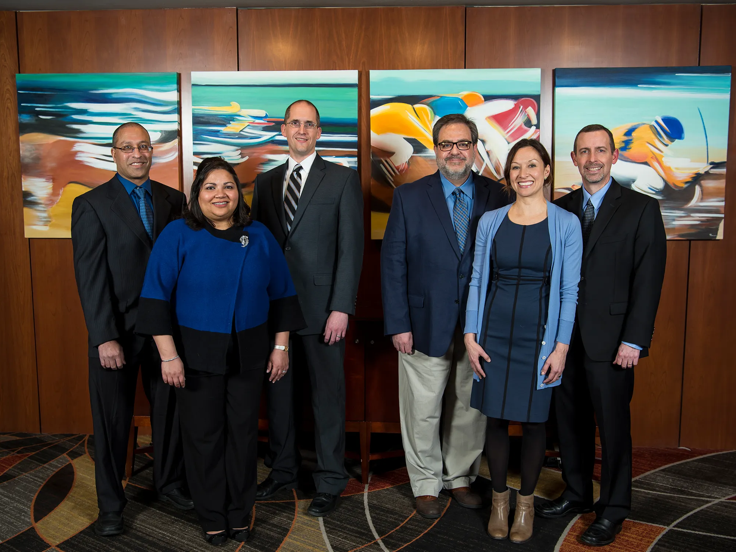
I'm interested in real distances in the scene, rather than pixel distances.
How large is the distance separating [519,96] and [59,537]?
3.34 m

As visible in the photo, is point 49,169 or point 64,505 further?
point 49,169

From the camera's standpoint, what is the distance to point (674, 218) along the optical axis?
3347mm

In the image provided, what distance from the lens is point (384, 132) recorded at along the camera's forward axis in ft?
11.0

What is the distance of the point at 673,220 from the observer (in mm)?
3349

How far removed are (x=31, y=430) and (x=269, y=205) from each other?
2.45 metres

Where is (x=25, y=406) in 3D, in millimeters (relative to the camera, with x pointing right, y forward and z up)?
(-2296, 3655, -876)

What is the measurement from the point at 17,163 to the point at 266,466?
2.50 metres

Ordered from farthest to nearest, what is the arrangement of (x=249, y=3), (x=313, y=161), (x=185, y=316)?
(x=249, y=3)
(x=313, y=161)
(x=185, y=316)

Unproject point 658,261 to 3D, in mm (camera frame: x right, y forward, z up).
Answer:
(1223, 2310, 61)

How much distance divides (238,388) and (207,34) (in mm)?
2321

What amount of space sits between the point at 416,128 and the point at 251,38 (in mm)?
1167

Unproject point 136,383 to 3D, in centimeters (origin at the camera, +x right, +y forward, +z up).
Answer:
(-118, 278, -55)

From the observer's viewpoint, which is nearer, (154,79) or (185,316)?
(185,316)

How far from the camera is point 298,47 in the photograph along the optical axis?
133 inches

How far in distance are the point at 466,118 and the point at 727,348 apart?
7.67 ft

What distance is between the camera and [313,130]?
2657mm

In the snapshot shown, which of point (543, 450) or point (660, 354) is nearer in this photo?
point (543, 450)

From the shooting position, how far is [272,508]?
8.75 feet

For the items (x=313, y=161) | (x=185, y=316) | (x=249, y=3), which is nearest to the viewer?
(x=185, y=316)

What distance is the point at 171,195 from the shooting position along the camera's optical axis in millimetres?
2602

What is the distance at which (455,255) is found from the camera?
8.23ft

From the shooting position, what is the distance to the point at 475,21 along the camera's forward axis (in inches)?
132
